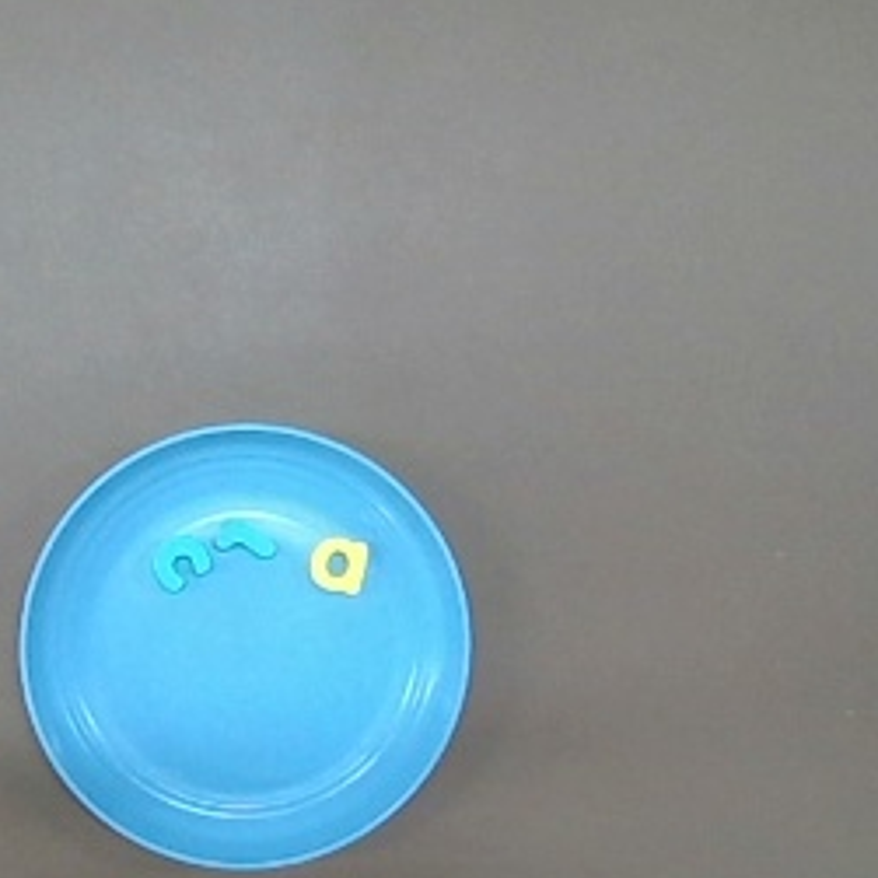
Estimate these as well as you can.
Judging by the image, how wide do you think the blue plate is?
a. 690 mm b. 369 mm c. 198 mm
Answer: c.
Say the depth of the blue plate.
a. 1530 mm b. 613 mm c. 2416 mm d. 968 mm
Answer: b.
